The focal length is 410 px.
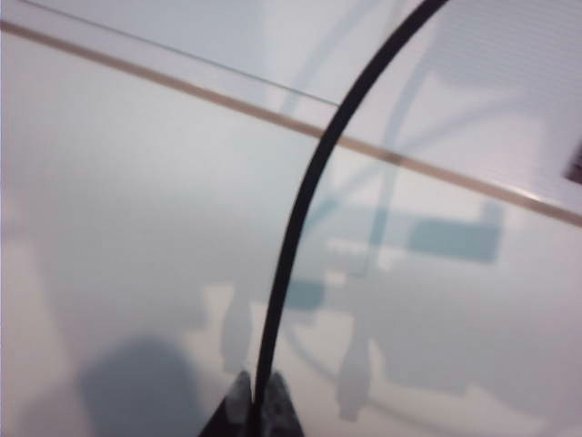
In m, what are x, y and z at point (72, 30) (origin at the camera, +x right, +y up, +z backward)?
(-0.068, 0.056, -0.125)

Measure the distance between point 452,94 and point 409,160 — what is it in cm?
2.3

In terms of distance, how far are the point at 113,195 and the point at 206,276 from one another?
1.74 inches

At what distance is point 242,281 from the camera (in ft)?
0.496

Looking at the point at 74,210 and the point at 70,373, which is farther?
the point at 70,373

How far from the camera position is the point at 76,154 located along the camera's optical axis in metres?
0.145

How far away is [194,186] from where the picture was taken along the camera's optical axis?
141mm

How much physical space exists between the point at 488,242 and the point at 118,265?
13.2 cm

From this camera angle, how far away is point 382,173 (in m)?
0.128

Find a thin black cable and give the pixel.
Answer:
[300,219]

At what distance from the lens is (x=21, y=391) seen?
0.193 meters

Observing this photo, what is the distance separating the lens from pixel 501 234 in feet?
0.420

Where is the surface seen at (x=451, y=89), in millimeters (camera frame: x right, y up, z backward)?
(41, 34, -110)

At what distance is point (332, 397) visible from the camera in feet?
0.530

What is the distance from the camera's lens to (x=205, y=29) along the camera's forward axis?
0.385 ft

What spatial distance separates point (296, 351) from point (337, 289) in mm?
32

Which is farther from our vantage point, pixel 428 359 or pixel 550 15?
pixel 428 359

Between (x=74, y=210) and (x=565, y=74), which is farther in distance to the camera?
(x=74, y=210)
